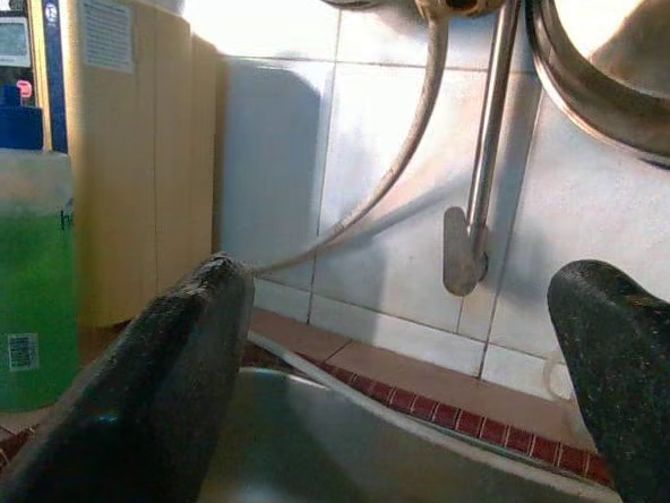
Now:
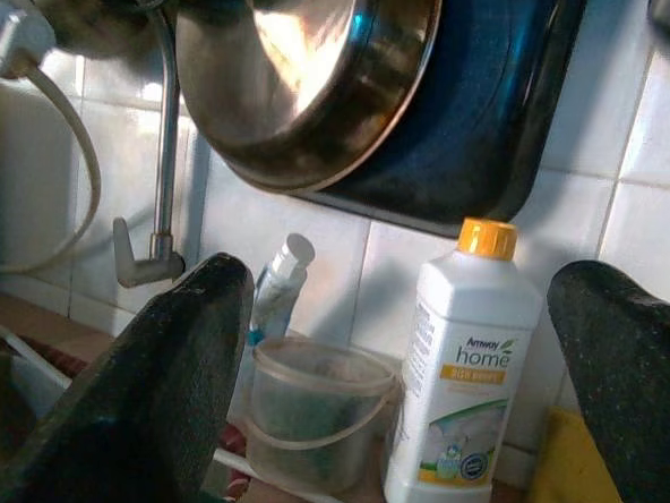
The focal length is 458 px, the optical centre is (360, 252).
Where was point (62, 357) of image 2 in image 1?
[353, 376]
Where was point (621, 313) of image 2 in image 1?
on the gripper
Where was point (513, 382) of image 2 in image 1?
out of view
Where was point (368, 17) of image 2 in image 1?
out of view
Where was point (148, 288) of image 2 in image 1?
[429, 290]
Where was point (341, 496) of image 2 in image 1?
out of view
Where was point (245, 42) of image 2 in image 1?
out of view
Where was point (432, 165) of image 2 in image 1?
out of view
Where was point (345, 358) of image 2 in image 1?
out of view
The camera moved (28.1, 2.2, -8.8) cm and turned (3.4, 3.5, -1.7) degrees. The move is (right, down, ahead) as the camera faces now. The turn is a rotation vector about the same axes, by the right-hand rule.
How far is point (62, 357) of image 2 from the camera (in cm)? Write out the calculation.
Same point in image 1: (353, 376)
Lens distortion: small
Corrected for the turn = (353, 376) rotated by (-3.4, -3.5, 1.7) degrees = (320, 405)
Shift in x = 320 - 62 = 258 px
Pixels from centre = 320 - 360 = -40 px
Depth = (focal length × move right - pixels from centre × move ahead) / shift = (458 × 28.1 - (-40) × (-8.8)) / 258 = (12869.8 - 352) / 258 = 12517.8 / 258 = 48.5 cm
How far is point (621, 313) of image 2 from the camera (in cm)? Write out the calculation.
Same point in image 1: it moves with the camera, so can't triangulate
Depth ≈ 7.7 cm
